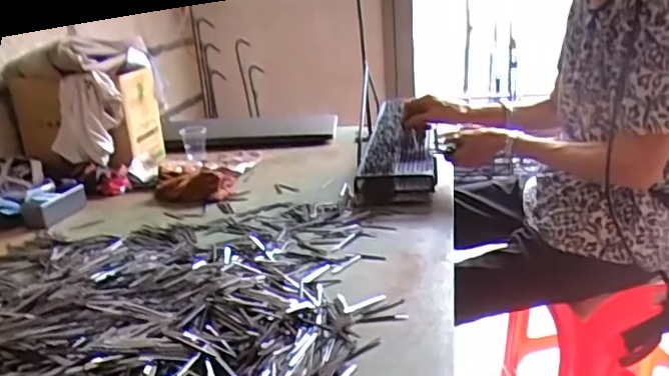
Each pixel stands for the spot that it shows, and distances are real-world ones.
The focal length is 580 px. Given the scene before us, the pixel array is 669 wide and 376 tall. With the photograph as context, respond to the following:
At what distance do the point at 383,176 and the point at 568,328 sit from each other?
1.451 ft

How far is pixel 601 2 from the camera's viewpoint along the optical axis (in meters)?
0.968

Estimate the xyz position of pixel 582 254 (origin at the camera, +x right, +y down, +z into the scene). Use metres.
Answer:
(0.427, 0.115, 0.998)

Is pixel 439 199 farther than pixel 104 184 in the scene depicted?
No

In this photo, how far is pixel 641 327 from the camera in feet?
3.391

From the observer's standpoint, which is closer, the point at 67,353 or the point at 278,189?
the point at 67,353

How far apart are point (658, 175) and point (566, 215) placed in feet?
0.527

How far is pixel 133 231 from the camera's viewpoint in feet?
3.599

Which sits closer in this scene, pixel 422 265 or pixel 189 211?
pixel 422 265

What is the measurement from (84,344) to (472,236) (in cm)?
95.5

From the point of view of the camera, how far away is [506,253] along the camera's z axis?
3.533 feet

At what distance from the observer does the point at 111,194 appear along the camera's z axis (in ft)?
4.393

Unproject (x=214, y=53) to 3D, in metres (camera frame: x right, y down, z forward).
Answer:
(-0.463, -0.522, 2.242)

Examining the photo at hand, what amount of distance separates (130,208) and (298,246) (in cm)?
46.2

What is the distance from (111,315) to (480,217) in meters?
0.932

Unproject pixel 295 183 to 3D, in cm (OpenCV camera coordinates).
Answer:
(-9.1, -1.1, 136.1)

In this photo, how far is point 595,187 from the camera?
1025 millimetres

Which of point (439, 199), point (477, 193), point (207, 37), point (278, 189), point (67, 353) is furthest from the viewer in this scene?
point (207, 37)

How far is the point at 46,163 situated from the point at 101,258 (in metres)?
0.730

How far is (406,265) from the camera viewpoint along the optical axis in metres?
0.876

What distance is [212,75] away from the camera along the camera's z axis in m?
2.292

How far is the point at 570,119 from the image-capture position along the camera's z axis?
1067 millimetres

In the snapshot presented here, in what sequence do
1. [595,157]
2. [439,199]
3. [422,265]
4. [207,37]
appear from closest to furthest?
[422,265], [595,157], [439,199], [207,37]
